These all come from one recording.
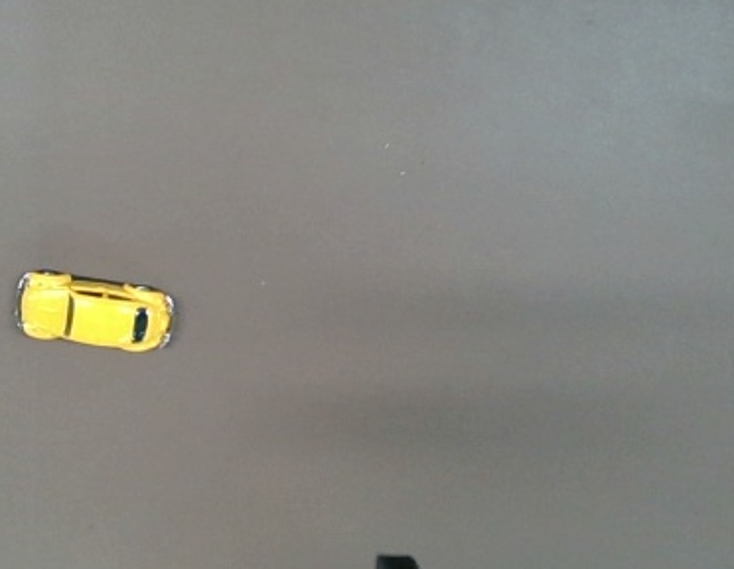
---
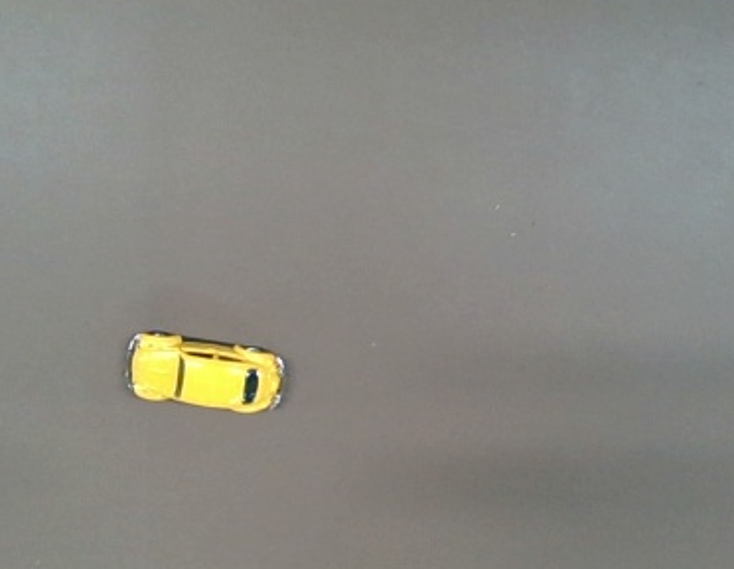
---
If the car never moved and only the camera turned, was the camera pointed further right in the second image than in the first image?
no

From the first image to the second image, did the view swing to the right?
no

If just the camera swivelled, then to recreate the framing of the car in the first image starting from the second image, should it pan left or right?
right

